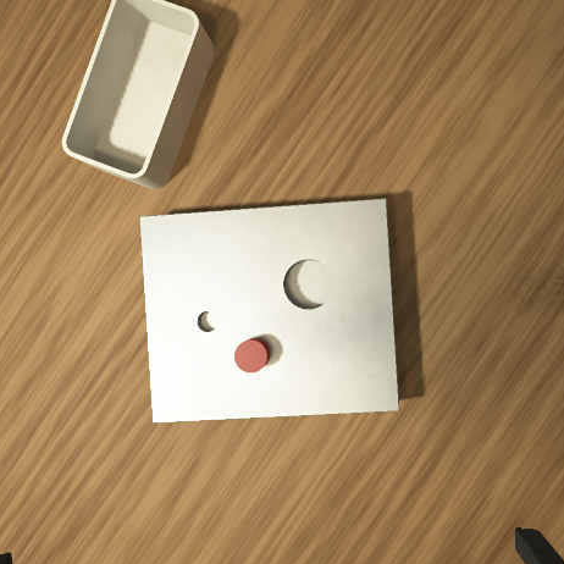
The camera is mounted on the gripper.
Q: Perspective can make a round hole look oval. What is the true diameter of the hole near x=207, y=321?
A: roughly 12 mm
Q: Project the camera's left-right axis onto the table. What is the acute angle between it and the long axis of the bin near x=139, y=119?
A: roughly 69°
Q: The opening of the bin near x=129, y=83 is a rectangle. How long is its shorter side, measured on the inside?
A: roughly 46 mm
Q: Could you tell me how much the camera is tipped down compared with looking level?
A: roughly 83°
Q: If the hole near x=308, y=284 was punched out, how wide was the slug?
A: roughly 28 mm
